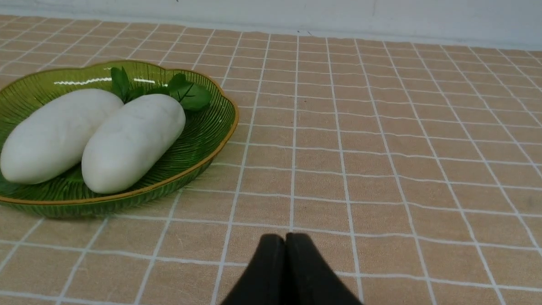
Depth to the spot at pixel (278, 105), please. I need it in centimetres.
Approximately 49.6 cm.
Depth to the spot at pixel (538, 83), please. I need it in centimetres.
Approximately 57.5 cm.
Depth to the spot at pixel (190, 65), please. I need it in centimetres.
Approximately 59.2 cm.
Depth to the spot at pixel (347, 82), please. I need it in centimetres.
Approximately 55.3 cm.
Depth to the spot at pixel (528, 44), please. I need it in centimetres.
Approximately 70.0 cm.
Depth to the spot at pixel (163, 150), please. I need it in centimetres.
Approximately 37.2 cm.
